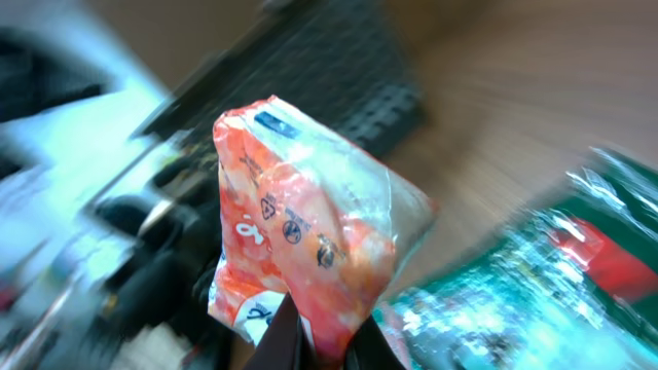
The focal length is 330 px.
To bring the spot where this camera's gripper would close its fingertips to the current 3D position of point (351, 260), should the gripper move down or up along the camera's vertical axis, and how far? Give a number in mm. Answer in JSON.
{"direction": "up", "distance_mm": 20}

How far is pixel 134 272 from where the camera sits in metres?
0.384

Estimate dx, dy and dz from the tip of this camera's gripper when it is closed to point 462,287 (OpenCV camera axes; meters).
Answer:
(0.113, 0.051, 0.181)

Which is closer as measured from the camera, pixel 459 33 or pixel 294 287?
pixel 294 287

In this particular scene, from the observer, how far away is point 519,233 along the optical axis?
0.927ft

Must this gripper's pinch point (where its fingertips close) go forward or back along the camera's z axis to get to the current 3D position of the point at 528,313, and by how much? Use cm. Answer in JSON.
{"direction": "forward", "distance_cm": 13.1}

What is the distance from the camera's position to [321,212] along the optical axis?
0.223 ft

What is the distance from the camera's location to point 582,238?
0.244 metres

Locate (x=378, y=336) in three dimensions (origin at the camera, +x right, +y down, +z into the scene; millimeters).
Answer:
(11, 30, 66)

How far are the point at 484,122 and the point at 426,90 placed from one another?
219 millimetres

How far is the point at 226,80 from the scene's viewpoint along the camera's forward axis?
1.458 feet

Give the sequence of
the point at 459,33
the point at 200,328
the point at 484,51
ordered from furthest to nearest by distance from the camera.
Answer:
the point at 459,33 > the point at 484,51 > the point at 200,328

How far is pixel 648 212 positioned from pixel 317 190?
27.7 centimetres

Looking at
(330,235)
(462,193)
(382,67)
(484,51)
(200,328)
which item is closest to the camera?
(330,235)

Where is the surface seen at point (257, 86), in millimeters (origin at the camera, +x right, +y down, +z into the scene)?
(-94, -134, 459)

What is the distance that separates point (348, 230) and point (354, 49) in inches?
18.19

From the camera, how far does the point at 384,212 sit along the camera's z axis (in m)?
0.073

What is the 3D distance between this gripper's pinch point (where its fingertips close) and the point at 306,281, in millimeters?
30

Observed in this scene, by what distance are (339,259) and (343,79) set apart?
459mm

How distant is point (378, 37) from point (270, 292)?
46.4 cm

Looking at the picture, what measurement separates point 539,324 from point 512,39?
0.523m

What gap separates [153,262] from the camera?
0.396 meters

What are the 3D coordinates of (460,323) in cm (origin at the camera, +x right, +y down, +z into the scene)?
(10.2, 10.6, 25.2)

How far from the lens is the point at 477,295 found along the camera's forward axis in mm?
261

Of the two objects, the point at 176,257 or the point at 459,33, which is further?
the point at 459,33

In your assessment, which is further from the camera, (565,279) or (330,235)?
(565,279)

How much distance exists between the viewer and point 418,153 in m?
0.499
